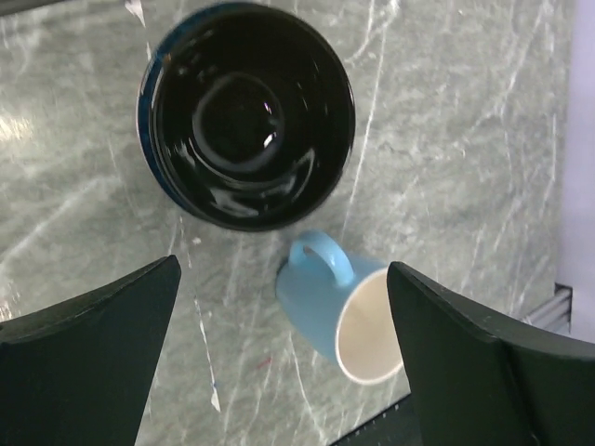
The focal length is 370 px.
> Which horizontal direction in the frame should the gripper slide to get away from the dark bowl seen at (246, 115)?
A. left
B. right
B. right
> Along the horizontal axis, does the light blue mug seen at (331, 290) sit right of the gripper?
A. Yes
B. No
A. Yes
> Image question: is the light blue mug seen at (331, 290) up or down from the dark bowl seen at (246, 115)?
A. down
B. up
A. down
